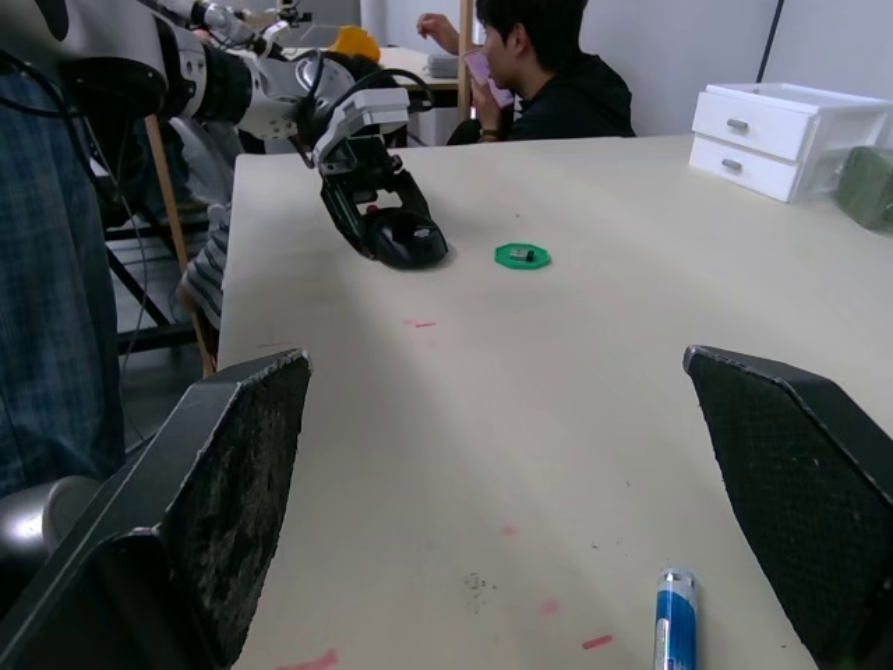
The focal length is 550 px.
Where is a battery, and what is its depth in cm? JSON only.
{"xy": [671, 613], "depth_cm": 19.5}
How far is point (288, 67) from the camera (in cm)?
44.8
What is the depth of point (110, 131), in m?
0.352
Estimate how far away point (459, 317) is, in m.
0.384
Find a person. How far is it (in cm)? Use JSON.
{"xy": [544, 77], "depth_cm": 113.1}
